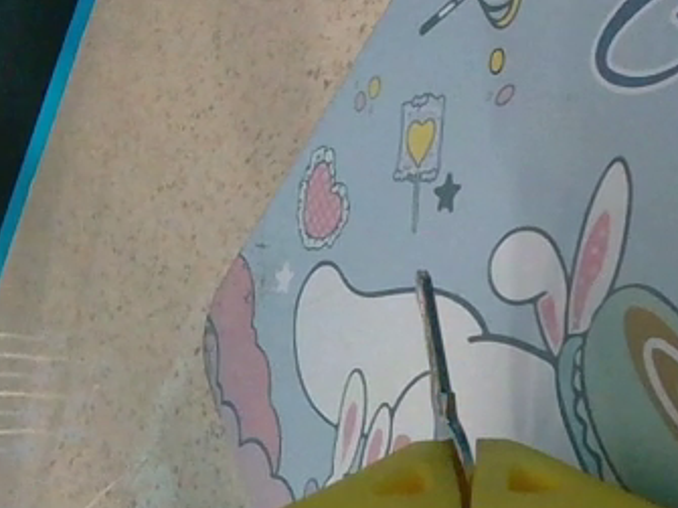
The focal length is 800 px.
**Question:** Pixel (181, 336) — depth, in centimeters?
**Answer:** About 36.0 cm from the camera.

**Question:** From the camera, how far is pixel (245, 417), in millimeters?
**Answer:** I'd estimate 158 mm.

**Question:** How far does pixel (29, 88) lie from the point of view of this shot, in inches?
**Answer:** Somewhere near 25.8 in.

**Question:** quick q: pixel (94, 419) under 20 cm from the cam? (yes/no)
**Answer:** No

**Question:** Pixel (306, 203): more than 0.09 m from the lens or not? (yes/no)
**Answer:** Yes

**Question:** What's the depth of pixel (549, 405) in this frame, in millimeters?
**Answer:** I'd estimate 99 mm.

